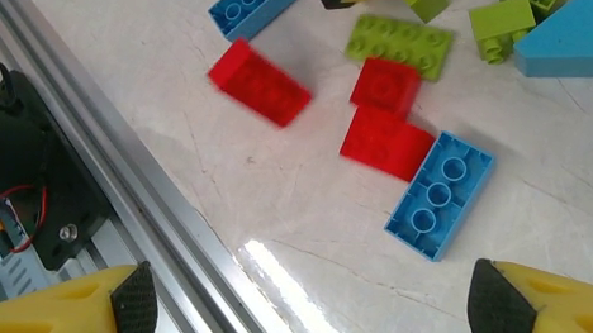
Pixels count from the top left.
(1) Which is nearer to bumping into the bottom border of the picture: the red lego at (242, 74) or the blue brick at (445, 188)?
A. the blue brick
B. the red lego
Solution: A.
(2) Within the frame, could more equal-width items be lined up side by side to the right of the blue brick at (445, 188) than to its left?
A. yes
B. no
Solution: B.
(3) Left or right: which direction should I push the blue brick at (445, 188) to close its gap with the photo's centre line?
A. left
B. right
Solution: A.
